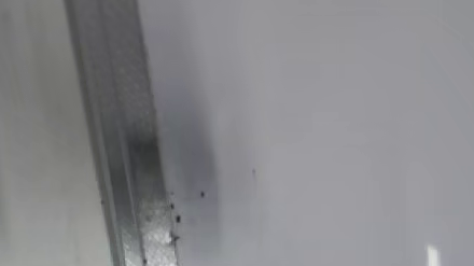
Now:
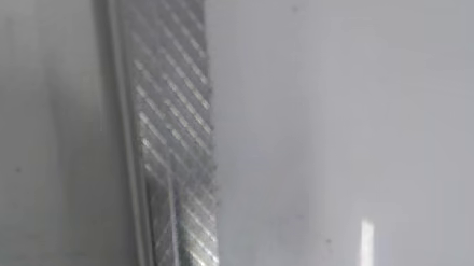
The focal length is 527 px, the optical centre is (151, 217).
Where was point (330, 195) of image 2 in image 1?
[255, 149]
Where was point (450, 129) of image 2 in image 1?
[346, 96]
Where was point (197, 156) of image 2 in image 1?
[148, 119]
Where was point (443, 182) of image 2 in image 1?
[347, 138]
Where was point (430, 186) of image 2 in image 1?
[336, 141]
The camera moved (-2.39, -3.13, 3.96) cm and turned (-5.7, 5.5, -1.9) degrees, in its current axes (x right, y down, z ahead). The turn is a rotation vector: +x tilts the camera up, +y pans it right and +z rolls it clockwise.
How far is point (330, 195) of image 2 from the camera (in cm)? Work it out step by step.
Match in image 1: (255, 149)
Lens distortion: small
Corrected for the turn = (255, 149) rotated by (5.7, -5.5, 1.9) degrees = (208, 99)
Parallax in x = 208 - 330 = -122 px
Pixels from centre = 208 - 151 = 57 px
Depth = (focal length · move right - pixels from centre · move ahead) / parallax = (527 · (-2.39) - 57 · 3.96) / (-122) = (-1259.53 - 225.72) / (-122) = -1485.25 / (-122) = 12.2 cm
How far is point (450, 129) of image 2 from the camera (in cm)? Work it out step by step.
Match in image 1: (346, 96)
Lens distortion: small
Corrected for the turn = (346, 96) rotated by (5.7, -5.5, 1.9) degrees = (299, 50)
Parallax in x = 299 - 450 = -151 px
Pixels from centre = 299 - 151 = 148 px
Depth = (focal length · move right - pixels from centre · move ahead) / parallax = (527 · (-2.39) - 148 · 3.96) / (-151) = (-1259.53 - 586.08) / (-151) = -1845.61 / (-151) = 12.2 cm
